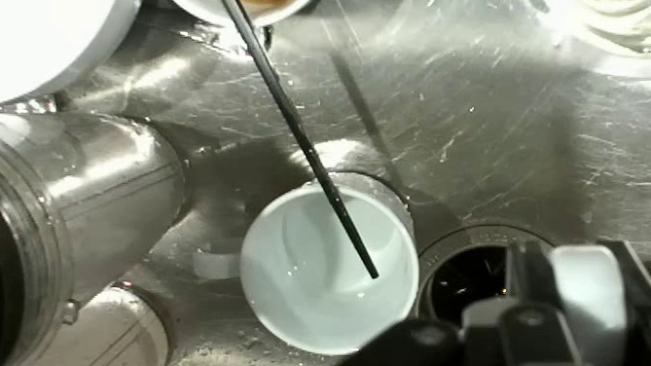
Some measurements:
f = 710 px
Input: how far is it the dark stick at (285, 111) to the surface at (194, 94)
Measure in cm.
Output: 10.2
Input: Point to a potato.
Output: Not in frame
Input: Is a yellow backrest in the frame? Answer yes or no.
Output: No
